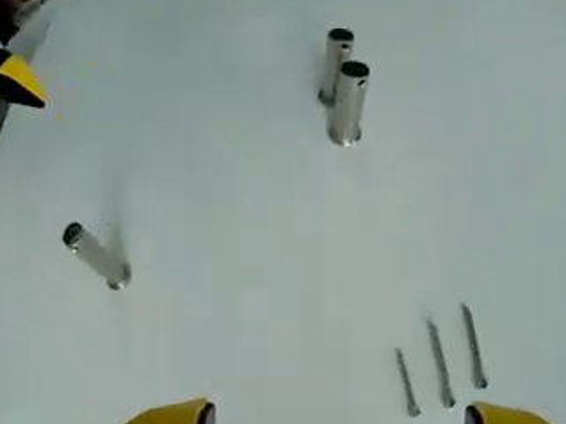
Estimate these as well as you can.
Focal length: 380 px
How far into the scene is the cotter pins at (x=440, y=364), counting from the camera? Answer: The distance from the camera to the cotter pins at (x=440, y=364) is 19.2 centimeters.
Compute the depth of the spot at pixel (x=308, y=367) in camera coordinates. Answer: Judging by eye, the spot at pixel (x=308, y=367) is 19.7 centimeters from the camera.
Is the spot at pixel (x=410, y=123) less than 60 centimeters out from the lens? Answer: Yes.
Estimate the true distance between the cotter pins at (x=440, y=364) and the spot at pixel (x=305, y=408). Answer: The straight-line distance between the cotter pins at (x=440, y=364) and the spot at pixel (x=305, y=408) is 8.3 centimeters.
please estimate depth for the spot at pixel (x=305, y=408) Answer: Measured from the camera, the spot at pixel (x=305, y=408) is 18.5 centimeters away.
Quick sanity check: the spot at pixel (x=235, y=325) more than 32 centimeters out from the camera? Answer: No.
